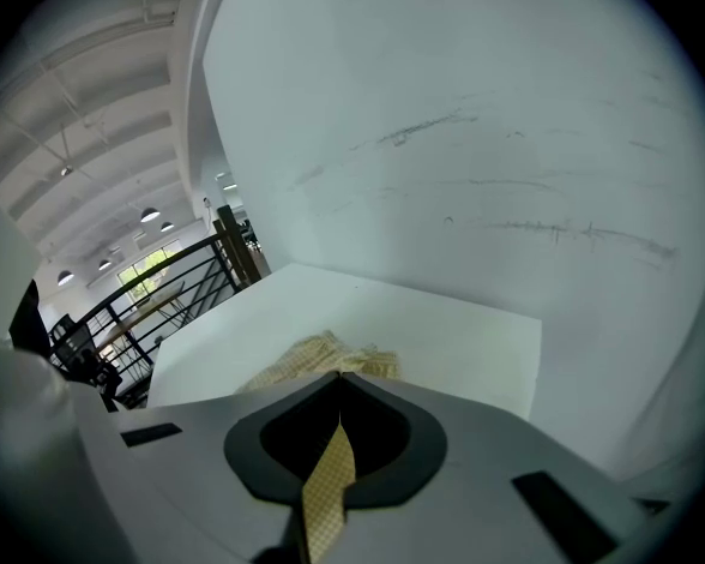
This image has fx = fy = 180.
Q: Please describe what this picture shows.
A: The picture shows a wide-angle view past a gripper toward a crumpled, yellowish checked cloth on a white surface beside a scuffed white wall, with a railing and hanging lamps in the background.
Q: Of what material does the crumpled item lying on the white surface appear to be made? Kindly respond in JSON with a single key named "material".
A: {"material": "fabric"}
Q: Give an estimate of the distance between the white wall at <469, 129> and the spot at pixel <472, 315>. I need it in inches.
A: 11.1 inches
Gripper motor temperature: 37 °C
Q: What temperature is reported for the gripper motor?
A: The reported gripper motor temperature is 37 °C.
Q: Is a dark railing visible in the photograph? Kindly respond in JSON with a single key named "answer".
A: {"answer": "yes"}
